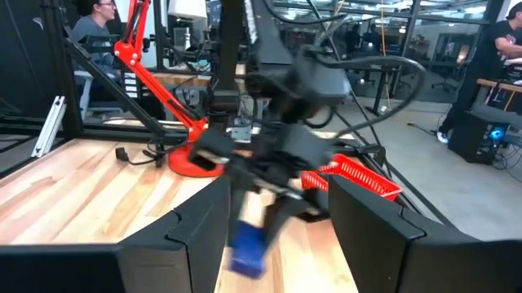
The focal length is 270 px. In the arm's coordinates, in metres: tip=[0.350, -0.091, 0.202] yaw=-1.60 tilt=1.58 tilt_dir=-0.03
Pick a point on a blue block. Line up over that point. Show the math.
Blue block: at (247, 243)
Where the gripper would land: below the picture
Gap right in the picture ~ -0.014 m
Gap up in the picture ~ 0.119 m
Picture right, in the arm's axes = (cos(yaw), sin(yaw)) = (cos(-1.60), sin(-1.60)) = (-0.029, -1.000)
Picture up, in the arm's axes = (-sin(yaw), cos(yaw)) = (1.000, -0.029)
Move = gap right * picture right + gap up * picture up = -0.014 * (-0.029, -1.000) + 0.119 * (1.000, -0.029) = (0.119, 0.011) m
Target = tip + move = (0.350, -0.091) + (0.119, 0.011) = (0.469, -0.080) m
Length of the move = sqrt(0.119**2 + 0.011**2) = 0.120 m
Lined up to begin with (within 0.02 m)? 0.120 >= 0.02, so no
